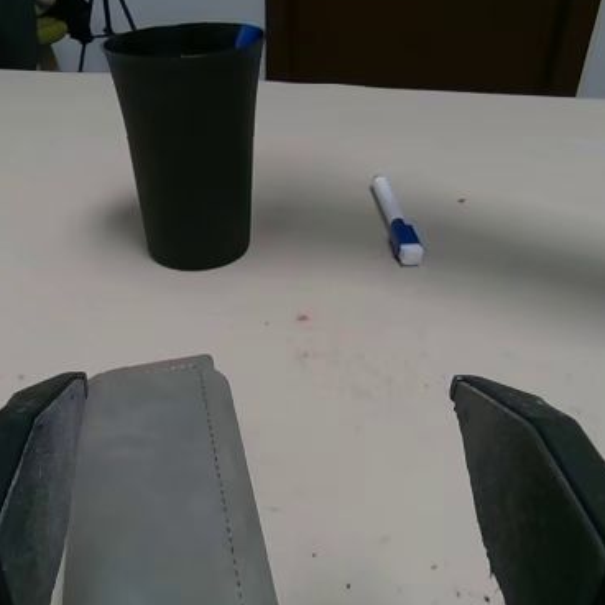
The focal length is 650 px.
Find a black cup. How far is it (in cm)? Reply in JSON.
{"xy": [186, 78], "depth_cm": 28.7}
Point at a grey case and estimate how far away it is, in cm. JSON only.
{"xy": [165, 554], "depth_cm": 17.5}
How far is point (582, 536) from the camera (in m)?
0.08
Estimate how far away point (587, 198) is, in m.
0.40
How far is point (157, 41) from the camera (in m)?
0.34
